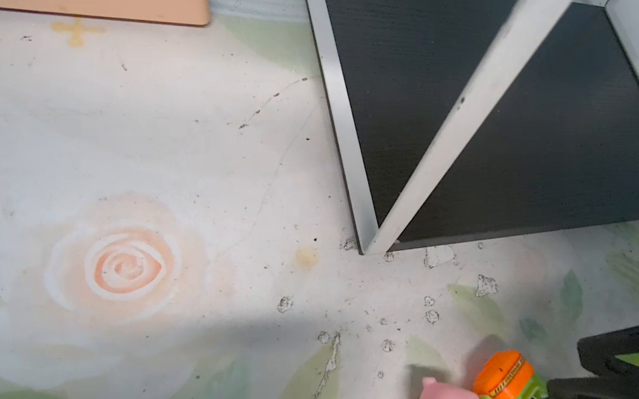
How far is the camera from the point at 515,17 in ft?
0.254

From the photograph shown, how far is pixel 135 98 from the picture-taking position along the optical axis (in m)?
0.225

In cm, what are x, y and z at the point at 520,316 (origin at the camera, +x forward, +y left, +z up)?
(19.8, -12.0, -6.5)

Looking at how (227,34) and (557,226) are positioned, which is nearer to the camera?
(557,226)

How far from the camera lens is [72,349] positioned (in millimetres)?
168

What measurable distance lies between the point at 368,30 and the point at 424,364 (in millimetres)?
201

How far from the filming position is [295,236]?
202 mm

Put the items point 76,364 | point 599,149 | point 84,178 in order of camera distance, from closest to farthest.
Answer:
point 76,364 → point 84,178 → point 599,149

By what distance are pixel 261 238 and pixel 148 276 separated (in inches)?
2.07

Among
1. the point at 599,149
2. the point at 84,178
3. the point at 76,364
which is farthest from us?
the point at 599,149

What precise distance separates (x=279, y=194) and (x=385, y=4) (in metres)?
0.154

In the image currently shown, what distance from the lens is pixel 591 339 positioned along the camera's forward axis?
157 mm

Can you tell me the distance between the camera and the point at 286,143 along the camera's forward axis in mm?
226

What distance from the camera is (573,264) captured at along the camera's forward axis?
218 mm

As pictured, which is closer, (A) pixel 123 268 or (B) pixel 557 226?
(A) pixel 123 268

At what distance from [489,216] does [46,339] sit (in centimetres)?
22.4

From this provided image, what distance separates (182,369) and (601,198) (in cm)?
27.5

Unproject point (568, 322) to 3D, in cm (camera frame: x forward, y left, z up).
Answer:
(20.0, -15.5, -7.1)

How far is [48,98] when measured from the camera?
0.218 m

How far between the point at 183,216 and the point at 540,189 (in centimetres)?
21.3

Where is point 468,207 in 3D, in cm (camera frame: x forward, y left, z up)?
(21.3, -9.0, -0.5)

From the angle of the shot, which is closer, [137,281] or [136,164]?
[137,281]

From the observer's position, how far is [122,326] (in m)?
0.174
